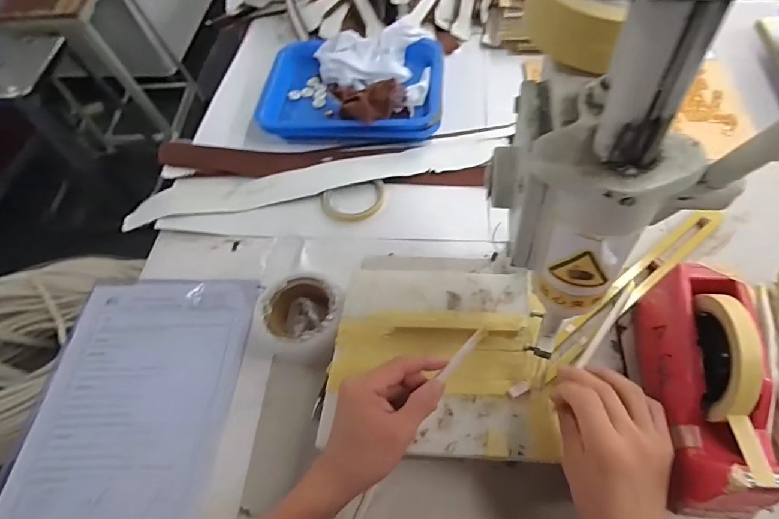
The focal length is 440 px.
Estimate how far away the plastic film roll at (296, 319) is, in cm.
52.2
